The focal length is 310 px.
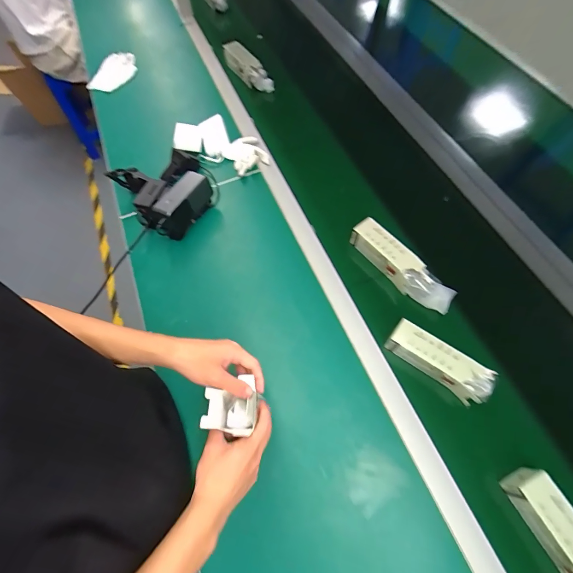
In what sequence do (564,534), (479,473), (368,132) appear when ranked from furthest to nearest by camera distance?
(368,132)
(479,473)
(564,534)

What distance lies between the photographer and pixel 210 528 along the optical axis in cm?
33.5

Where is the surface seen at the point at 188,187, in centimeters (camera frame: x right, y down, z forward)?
(-20.7, -20.9, 64.7)

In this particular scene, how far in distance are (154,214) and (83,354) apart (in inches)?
14.77

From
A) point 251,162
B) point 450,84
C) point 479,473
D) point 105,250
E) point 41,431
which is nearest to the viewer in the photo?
point 41,431

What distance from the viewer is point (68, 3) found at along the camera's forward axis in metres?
1.39

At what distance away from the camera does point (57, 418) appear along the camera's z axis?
25.0 centimetres

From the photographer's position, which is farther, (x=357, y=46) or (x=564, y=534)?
(x=357, y=46)

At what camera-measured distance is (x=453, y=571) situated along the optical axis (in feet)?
1.34

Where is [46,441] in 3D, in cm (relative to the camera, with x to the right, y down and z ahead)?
(-17.8, 11.5, 22.9)

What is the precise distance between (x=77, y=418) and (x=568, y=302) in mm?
774

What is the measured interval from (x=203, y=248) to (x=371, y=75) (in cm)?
75.8

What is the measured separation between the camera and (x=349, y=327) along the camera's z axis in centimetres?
57.1

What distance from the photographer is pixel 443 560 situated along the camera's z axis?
41.4cm

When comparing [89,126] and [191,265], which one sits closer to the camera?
[191,265]

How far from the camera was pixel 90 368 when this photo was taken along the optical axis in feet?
1.04

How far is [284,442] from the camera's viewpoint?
51.7 cm

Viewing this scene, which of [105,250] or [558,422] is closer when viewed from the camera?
[558,422]

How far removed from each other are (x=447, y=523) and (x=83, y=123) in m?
2.28

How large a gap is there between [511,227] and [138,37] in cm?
155.3

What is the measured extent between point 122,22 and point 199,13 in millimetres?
406

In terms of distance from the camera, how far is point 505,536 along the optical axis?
0.48 metres

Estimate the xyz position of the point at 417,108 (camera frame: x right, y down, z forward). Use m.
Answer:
(0.323, -0.439, 0.761)
